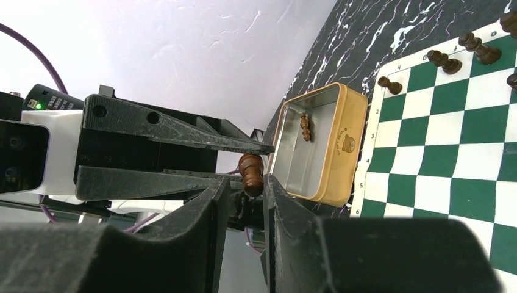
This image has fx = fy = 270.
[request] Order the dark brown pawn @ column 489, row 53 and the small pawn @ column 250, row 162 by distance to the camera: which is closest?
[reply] small pawn
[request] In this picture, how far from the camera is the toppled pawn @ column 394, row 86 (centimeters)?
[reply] 35.6
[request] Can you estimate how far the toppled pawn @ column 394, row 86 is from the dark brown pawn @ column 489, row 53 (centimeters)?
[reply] 10.8
